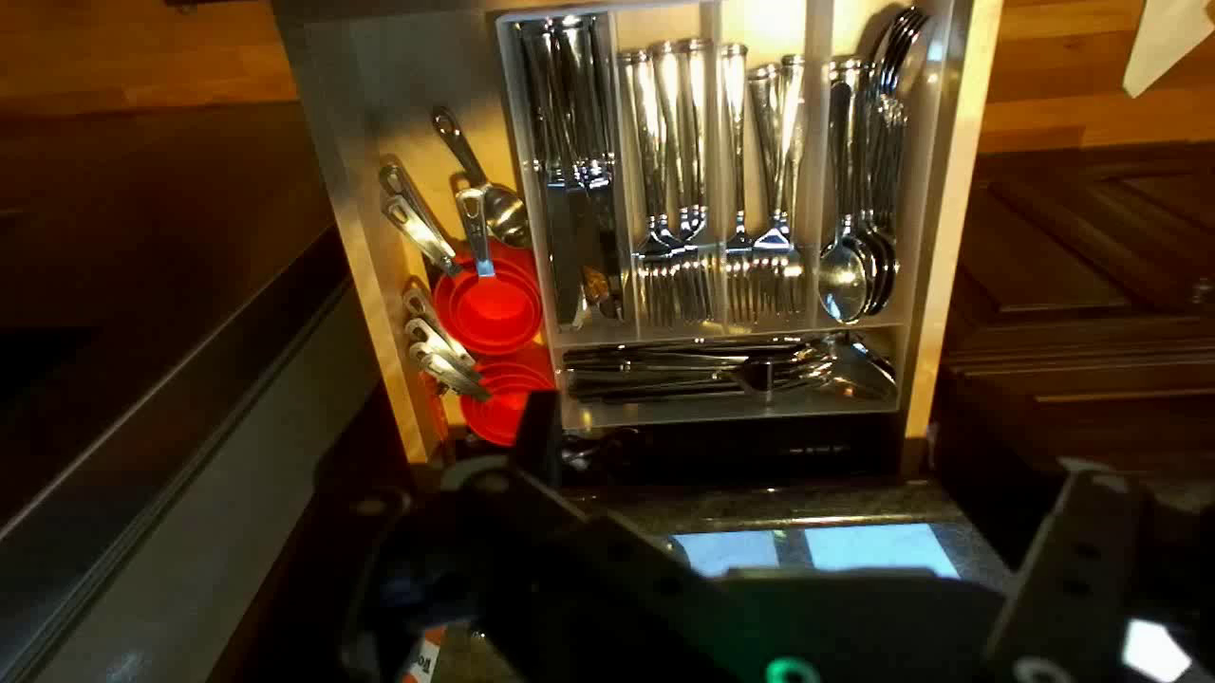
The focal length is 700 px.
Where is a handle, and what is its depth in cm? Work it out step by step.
Pixel: (444, 121)
Edges: (435, 107), (482, 184)
Span in the image = √((482 − 435)² + (184 − 107)²) = 90 px
Physical span ≈ 6.4 cm
Distance from the camera = focal length × physical span / span in the image = 700 × 6.4 / 90 = 49.8 cm
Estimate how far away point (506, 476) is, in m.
0.118
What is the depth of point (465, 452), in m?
0.632
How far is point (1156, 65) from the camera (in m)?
1.155
